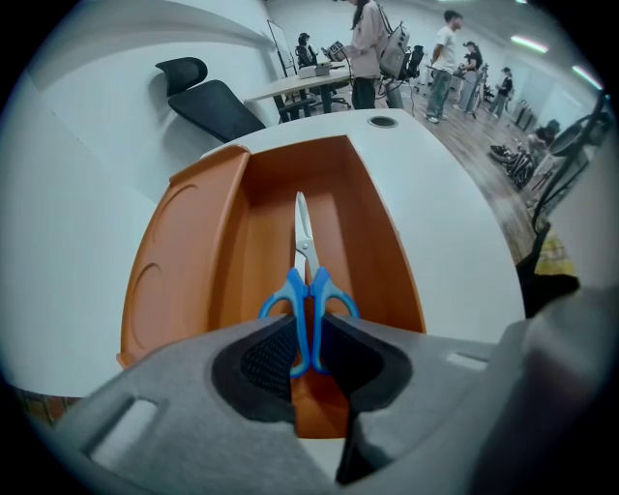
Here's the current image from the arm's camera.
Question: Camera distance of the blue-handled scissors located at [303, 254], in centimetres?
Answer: about 12.4 centimetres

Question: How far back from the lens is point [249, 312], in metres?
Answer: about 0.128 metres

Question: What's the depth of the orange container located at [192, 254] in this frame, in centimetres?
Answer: about 9.7 centimetres

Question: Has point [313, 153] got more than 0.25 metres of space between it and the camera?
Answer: no

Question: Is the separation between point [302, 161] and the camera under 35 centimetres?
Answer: yes

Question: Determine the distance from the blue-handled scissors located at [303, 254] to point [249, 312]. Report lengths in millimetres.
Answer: about 78 millimetres

